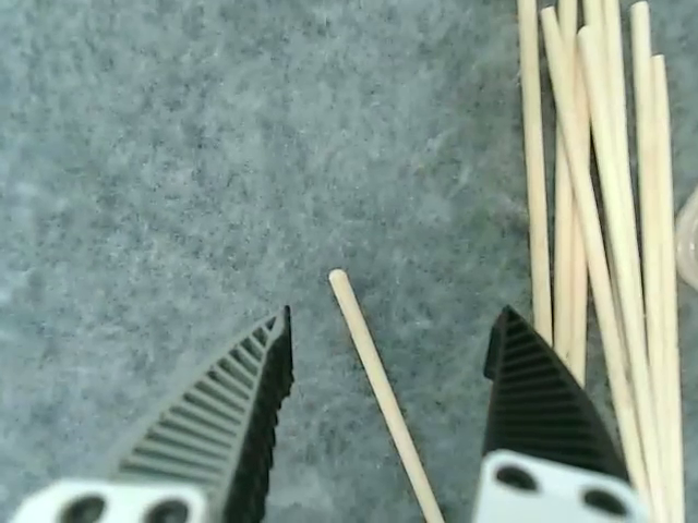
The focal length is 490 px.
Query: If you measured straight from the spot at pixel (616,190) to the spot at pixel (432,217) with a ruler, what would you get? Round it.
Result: 6 centimetres
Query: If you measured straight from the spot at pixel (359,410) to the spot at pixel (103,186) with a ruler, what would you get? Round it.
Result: 11 centimetres
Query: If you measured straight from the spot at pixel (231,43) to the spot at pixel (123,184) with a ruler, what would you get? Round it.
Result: 5 centimetres
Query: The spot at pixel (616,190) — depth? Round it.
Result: 16 centimetres
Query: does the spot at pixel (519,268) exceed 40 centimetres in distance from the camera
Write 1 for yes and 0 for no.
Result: 0
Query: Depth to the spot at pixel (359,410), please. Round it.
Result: 17 centimetres
